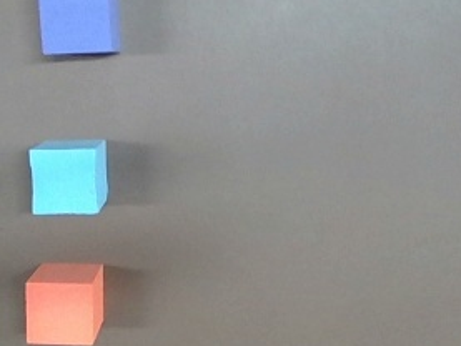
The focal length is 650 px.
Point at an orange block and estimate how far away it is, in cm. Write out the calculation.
Location: (64, 293)
Endpoints: (62, 343), (65, 263)
Span in pixels = √((65 − 62)² + (343 − 263)²) = 80 px
Physical span ≈ 7.7 cm
Distance = focal length × physical span ÷ span in pixels = 650 × 7.7 ÷ 80 = 62.6 cm
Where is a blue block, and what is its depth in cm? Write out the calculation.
Location: (77, 10)
Endpoints: (40, 20), (117, 15)
Span in pixels = √((117 − 40)² + (20 − 15)²) = 77 px
Physical span ≈ 6.5 cm
Distance = focal length × physical span ÷ span in pixels = 650 × 6.5 ÷ 77 = 54.9 cm
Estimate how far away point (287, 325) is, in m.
0.663
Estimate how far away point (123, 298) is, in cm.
65.8
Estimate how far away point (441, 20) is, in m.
0.610
